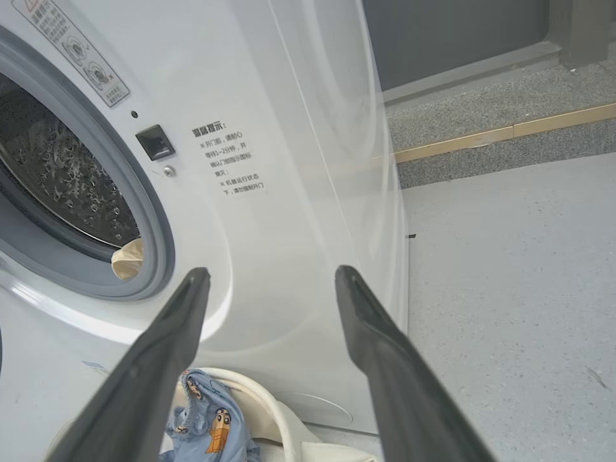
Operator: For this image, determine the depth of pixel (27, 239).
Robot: 39.7 centimetres
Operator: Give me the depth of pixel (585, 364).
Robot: 46.8 centimetres
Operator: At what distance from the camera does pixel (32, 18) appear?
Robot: 17.3 centimetres
